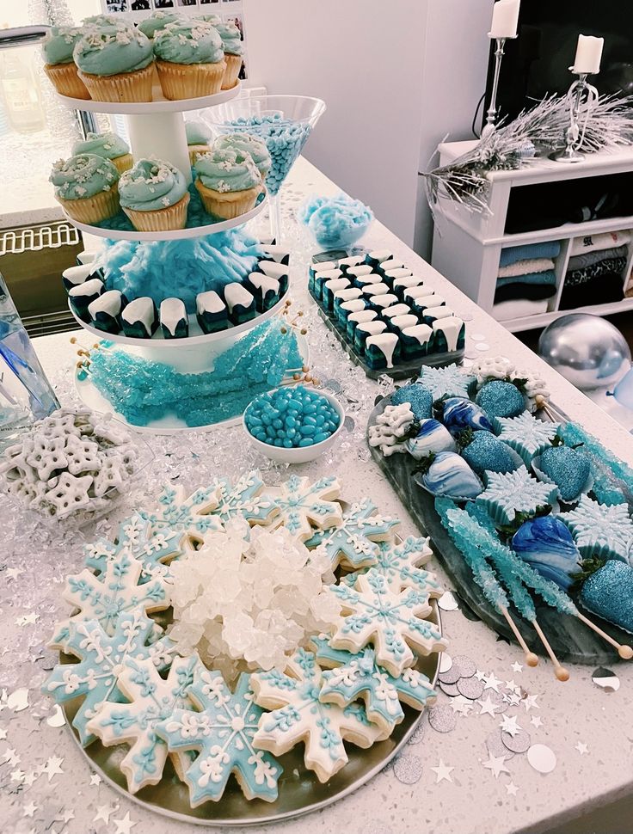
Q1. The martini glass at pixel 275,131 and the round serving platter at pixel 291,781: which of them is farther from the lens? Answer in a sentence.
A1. Comparing how far the martini glass at pixel 275,131 and the round serving platter at pixel 291,781 are from the camera, the farther is the martini glass.

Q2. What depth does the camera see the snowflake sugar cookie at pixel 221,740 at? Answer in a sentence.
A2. The depth of the snowflake sugar cookie at pixel 221,740 is 0.726 metres.

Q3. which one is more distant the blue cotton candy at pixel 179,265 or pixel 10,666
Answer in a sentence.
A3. Given the blue cotton candy at pixel 179,265 and pixel 10,666, the farther one from the lens is the blue cotton candy at pixel 179,265.

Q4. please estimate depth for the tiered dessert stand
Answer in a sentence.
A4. The z-distance from the camera to the tiered dessert stand is 0.983 metres.

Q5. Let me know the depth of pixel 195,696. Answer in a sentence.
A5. In camera coordinates, pixel 195,696 has a depth of 0.746 metres.

